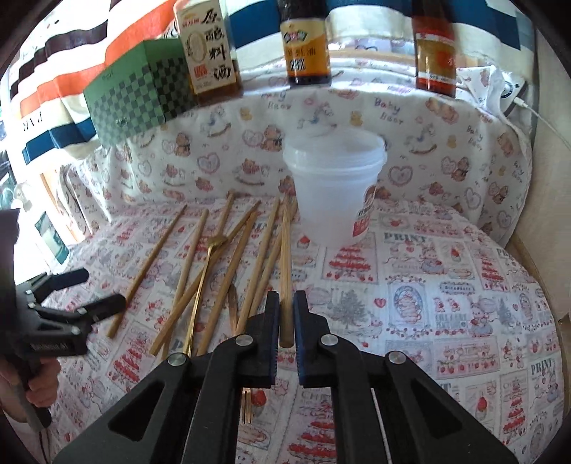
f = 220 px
<question>Is the green checkered box at (139, 93) in excess of 10 cm from the lens? Answer yes or no.</question>
<answer>Yes</answer>
<question>I want to know how far the gold fork at (246, 403) is from the camera. Measure in centimeters.</question>
<answer>12.1 cm</answer>
<question>What depth would a depth sensor at the camera report for the gold spoon at (201, 281)? Measure in centimeters.</question>
<answer>19.4 cm</answer>
<question>distance from camera to the translucent plastic cup at (335, 192)? Measure in centimeters.</question>
<answer>17.9 cm</answer>
<question>Does the camera see the point at (227, 145) from a shorter distance than the point at (323, 191)? Answer yes or no.</question>
<answer>No</answer>
<question>What's the depth to the point at (168, 221)? Measure in centimeters.</question>
<answer>30.9 cm</answer>
